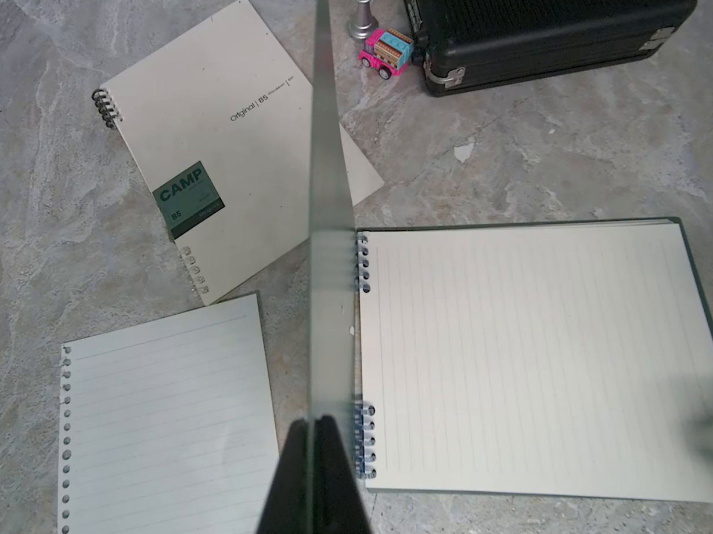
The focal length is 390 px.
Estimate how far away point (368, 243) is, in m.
0.338
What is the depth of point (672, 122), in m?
0.341
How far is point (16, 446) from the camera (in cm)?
31.9
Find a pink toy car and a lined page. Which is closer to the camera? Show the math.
Pink toy car: at (387, 49), depth ~ 36.3 cm
Lined page: at (166, 407), depth ~ 31.5 cm
Comparison: 31.5 < 36.3
Answer: lined page
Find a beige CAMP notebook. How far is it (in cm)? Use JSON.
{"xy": [209, 107], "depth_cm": 40.0}
